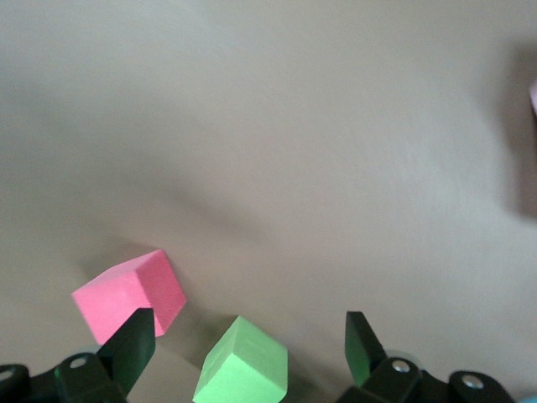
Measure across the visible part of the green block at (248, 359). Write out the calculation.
Actual size ≈ 7.8 cm
Edge pixels: (205, 359), (287, 359)
Apparent size = 287 − 205 = 82 px
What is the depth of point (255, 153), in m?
0.29
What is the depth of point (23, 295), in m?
0.34
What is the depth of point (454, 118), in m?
0.28
